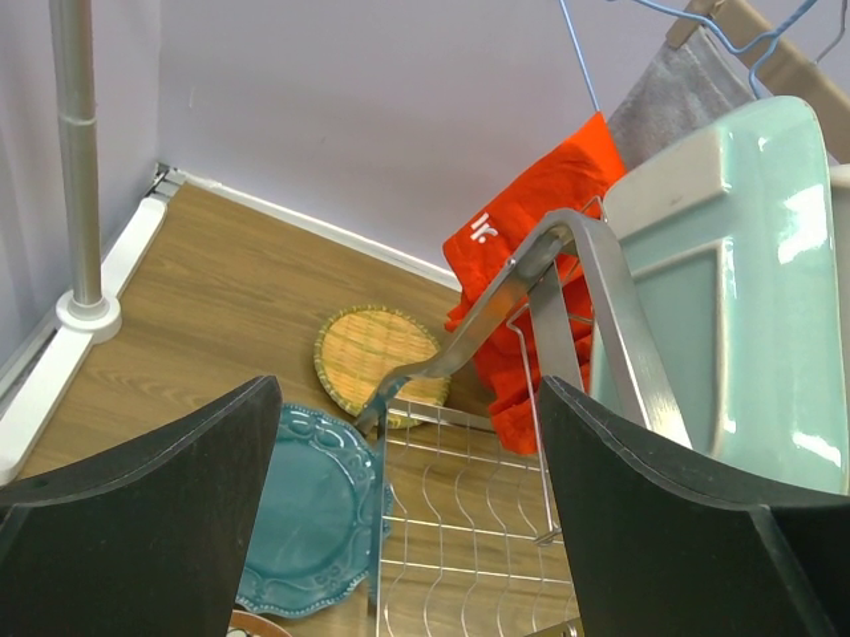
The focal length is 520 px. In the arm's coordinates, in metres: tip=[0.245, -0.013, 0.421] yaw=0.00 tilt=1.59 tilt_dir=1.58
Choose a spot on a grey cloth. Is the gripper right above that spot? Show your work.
Grey cloth: at (688, 86)
Where the gripper would land: below the picture
Gap right in the picture ≈ 0.248 m
Gap up in the picture ≈ 0.371 m
Picture right, in the arm's axes = (cos(yaw), sin(yaw)) = (cos(0.00), sin(0.00)) = (1.000, 0.000)
Picture up, in the arm's axes = (-sin(yaw), cos(yaw)) = (0.000, 1.000)
Move = gap right · picture right + gap up · picture up = 0.248 · (1.000, 0.000) + 0.371 · (0.000, 1.000) = (0.248, 0.371) m
Goal = tip + move = (0.245, -0.013) + (0.248, 0.371) = (0.493, 0.358) m
Length of the move = √(0.248² + 0.371²) = 0.446 m
Lined up (within 0.02 m)? 0.446 ≥ 0.02, so no
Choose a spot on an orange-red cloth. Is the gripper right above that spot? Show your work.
Orange-red cloth: at (577, 173)
Where the gripper would land: below the picture
Gap right in the picture ≈ 0.197 m
Gap up in the picture ≈ 0.347 m
Picture right, in the arm's axes = (cos(yaw), sin(yaw)) = (cos(0.00), sin(0.00)) = (1.000, 0.000)
Picture up, in the arm's axes = (-sin(yaw), cos(yaw)) = (0.000, 1.000)
Move = gap right · picture right + gap up · picture up = 0.197 · (1.000, 0.000) + 0.347 · (0.000, 1.000) = (0.197, 0.347) m
Goal = tip + move = (0.245, -0.013) + (0.197, 0.347) = (0.442, 0.334) m
Length of the move = √(0.197² + 0.347²) = 0.399 m
Lined up (within 0.02 m)? 0.399 ≥ 0.02, so no
